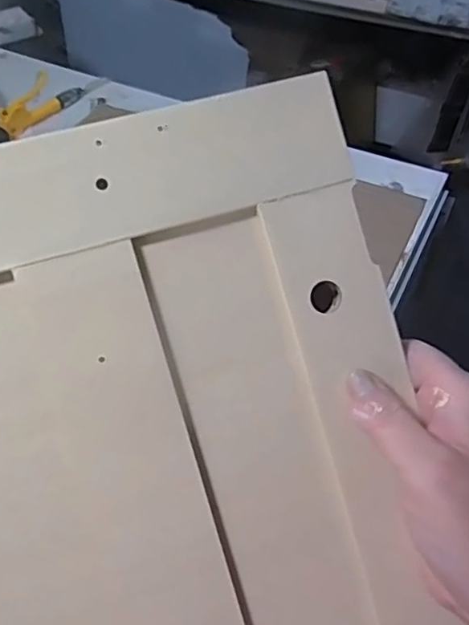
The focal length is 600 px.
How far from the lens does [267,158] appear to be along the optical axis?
0.27 meters

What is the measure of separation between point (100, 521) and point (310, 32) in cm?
191.2

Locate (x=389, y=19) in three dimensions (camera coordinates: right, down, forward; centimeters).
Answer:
(37.1, -70.5, 145.3)

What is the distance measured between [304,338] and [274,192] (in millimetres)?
67

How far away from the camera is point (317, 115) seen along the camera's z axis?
26.9cm

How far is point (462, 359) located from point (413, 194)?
4.982 ft

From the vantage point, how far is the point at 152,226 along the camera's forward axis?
0.26m

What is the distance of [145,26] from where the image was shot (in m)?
1.72

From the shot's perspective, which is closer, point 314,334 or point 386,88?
point 314,334

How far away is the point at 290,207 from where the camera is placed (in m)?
0.27

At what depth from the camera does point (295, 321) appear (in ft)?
0.88

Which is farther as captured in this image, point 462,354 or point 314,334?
point 462,354

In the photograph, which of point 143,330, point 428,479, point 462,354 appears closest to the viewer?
point 428,479

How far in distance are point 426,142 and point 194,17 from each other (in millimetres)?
810

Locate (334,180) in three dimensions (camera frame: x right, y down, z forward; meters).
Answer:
(0.045, -0.059, 0.270)

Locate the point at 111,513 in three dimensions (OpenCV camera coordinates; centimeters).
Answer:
(-5.2, 8.4, 25.1)

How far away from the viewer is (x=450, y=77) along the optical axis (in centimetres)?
170.6

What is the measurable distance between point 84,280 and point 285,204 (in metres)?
0.09

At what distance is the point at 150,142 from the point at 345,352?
12.6 cm

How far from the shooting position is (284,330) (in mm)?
267

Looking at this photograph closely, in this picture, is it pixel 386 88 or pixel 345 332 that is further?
pixel 386 88

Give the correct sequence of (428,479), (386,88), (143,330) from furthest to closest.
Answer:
(386,88) > (143,330) > (428,479)

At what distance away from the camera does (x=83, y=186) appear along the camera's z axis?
0.25 meters
